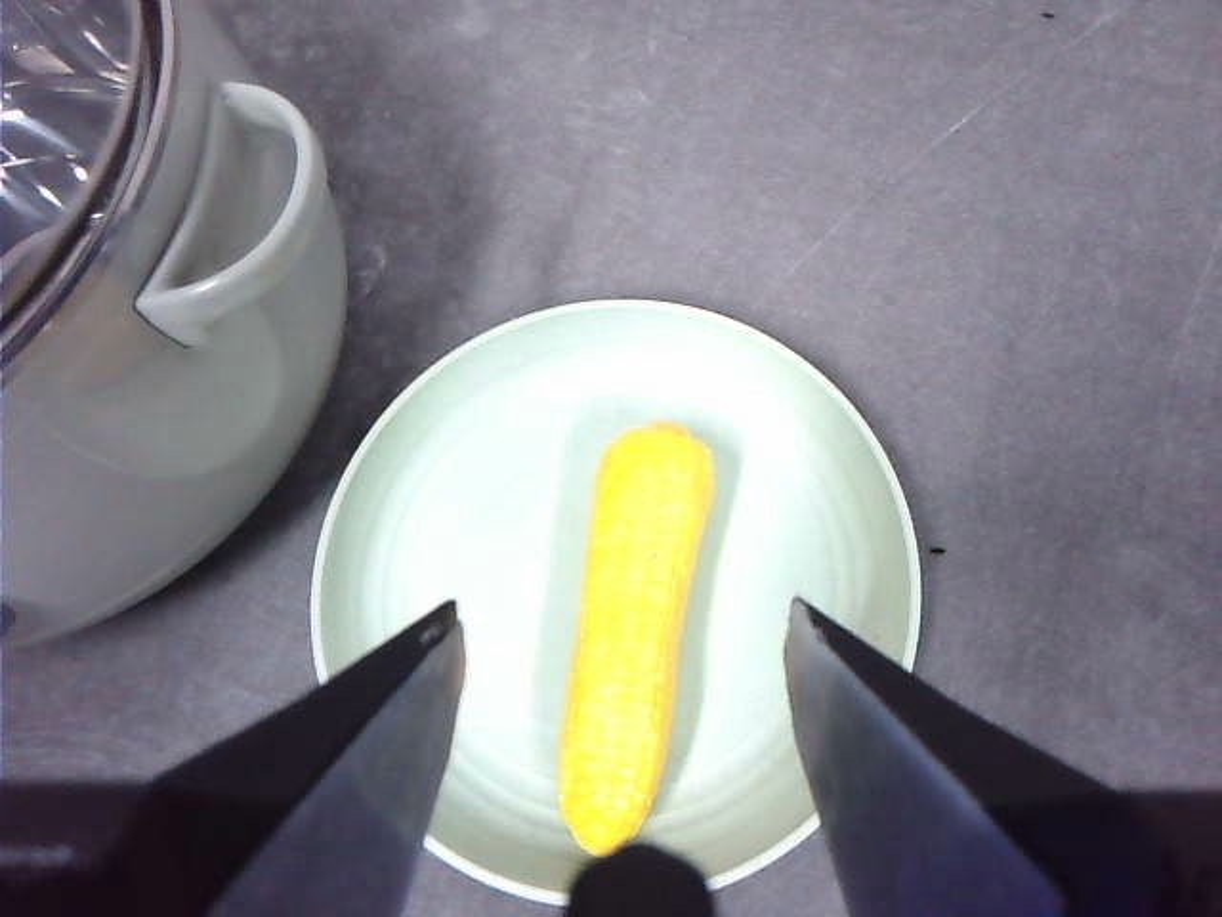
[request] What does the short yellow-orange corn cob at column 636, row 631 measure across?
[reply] 1.3 in
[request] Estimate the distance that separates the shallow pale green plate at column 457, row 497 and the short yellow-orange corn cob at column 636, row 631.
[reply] 3.7 in
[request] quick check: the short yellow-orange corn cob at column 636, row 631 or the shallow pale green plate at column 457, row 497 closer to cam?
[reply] the short yellow-orange corn cob
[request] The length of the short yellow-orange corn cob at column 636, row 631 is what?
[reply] 5.3 in
